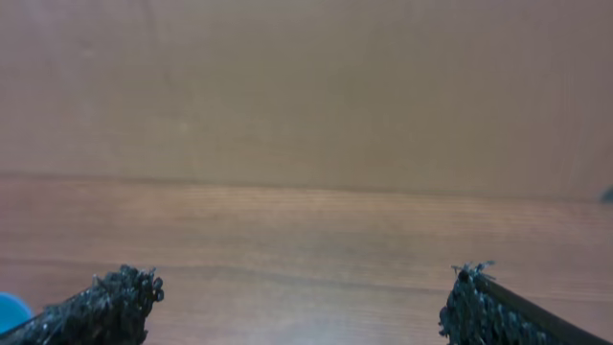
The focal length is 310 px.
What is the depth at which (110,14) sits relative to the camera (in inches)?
14.38

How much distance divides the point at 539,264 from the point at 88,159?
0.699 metres

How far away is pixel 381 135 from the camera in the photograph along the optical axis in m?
0.449

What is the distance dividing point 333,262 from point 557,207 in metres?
0.375

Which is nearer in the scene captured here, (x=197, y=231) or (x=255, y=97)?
(x=255, y=97)

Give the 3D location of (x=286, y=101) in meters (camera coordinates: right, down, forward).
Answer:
(-0.023, -0.095, 0.424)

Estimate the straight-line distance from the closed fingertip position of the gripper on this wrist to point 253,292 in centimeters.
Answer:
32.1

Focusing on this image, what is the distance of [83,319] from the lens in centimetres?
6.6

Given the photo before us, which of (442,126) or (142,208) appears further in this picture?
(142,208)

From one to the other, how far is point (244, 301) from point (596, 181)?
548 millimetres

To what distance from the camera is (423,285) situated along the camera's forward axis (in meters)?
0.392

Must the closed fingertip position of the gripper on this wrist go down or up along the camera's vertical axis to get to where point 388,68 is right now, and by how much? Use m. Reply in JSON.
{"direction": "up", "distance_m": 0.162}

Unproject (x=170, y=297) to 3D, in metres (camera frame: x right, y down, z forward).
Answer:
(-0.165, 0.157, 0.383)

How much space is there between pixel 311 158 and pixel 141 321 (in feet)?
1.331

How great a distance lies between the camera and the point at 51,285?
15.61 inches

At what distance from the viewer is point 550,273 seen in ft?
1.318

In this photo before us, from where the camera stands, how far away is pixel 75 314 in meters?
0.064

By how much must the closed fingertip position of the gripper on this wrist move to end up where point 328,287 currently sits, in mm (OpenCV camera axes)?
(31, 112, 298)

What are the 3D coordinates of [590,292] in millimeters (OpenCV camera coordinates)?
(355, 151, 382)

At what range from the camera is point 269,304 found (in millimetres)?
376

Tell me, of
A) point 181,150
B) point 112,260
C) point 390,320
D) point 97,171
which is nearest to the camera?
point 390,320

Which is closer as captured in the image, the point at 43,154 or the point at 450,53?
the point at 450,53

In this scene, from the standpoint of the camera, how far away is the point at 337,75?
15.59 inches

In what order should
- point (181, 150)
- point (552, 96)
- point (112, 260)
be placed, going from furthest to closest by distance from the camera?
point (181, 150) → point (112, 260) → point (552, 96)

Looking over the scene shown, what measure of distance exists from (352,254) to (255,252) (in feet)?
0.444

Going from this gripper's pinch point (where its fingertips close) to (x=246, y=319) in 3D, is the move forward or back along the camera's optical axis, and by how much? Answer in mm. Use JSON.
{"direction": "forward", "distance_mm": 267}

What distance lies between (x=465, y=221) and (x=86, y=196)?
24.08 inches
